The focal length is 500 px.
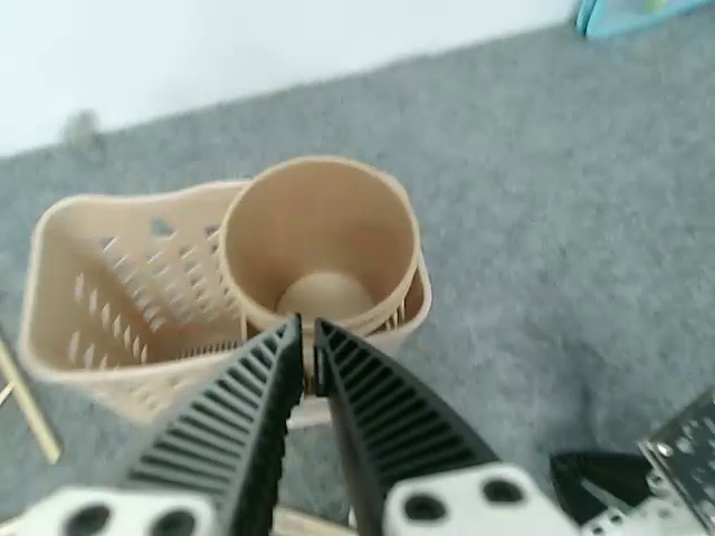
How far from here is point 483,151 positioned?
1.507 feet

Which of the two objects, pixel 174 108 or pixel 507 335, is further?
pixel 174 108

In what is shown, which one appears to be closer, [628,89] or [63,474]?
[63,474]

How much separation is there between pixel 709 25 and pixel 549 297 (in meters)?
0.43

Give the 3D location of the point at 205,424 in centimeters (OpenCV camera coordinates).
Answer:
(-2.8, 2.8, 9.3)

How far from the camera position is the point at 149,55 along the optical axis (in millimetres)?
423

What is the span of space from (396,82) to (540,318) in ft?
0.88

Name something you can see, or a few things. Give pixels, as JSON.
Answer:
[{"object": "basket", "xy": [102, 303]}]

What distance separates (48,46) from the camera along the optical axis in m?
0.39

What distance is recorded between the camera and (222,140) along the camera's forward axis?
46.4cm

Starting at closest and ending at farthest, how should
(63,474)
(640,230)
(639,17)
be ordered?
(63,474), (640,230), (639,17)

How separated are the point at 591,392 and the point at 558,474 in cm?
6.7

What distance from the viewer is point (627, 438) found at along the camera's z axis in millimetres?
341

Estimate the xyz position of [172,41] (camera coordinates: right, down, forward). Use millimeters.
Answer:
(-153, -191, 421)

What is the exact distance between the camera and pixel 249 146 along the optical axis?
460 mm

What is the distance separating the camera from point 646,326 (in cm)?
38.3

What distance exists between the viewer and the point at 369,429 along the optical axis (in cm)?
9.3

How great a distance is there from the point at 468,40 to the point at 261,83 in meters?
0.22
